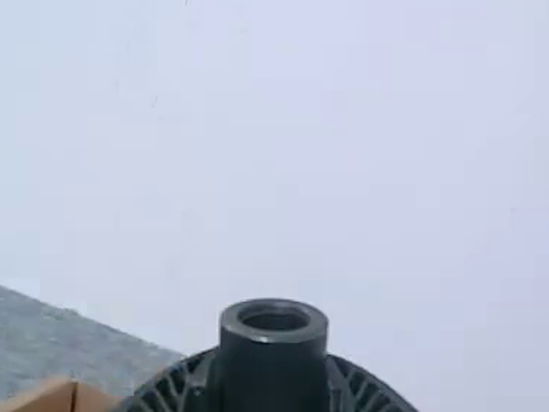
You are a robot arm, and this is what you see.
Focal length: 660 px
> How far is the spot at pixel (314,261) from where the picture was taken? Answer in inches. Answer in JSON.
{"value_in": 14.2}
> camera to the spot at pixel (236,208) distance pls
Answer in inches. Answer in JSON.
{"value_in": 14.4}
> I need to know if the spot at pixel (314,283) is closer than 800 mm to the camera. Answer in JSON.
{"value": true}
